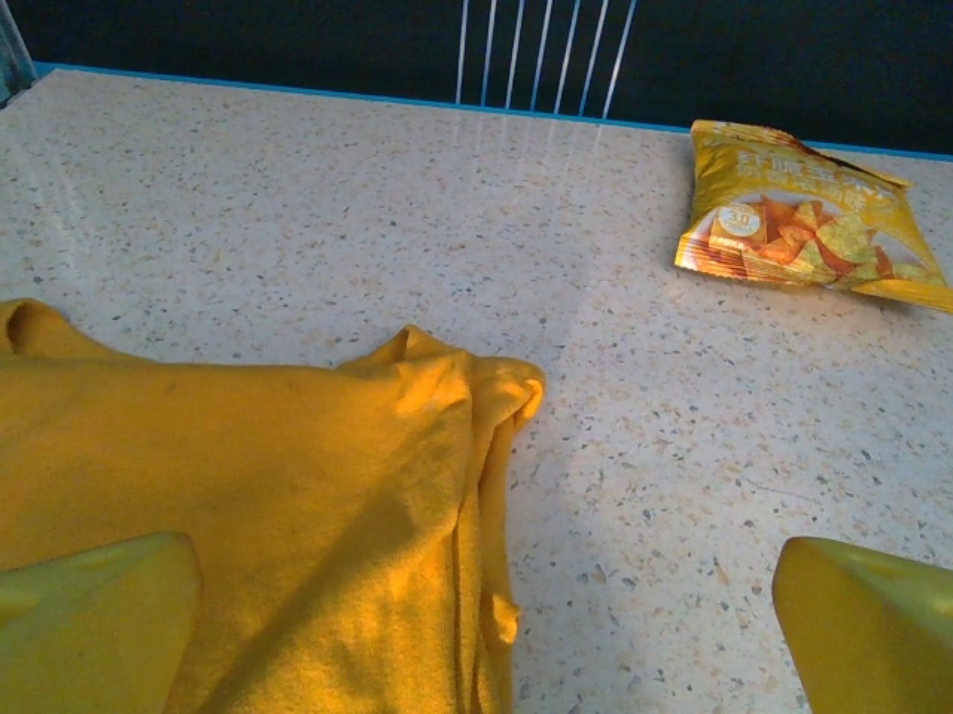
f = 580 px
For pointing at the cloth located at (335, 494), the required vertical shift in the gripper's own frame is down.
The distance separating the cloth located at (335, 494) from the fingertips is 3.3 inches.
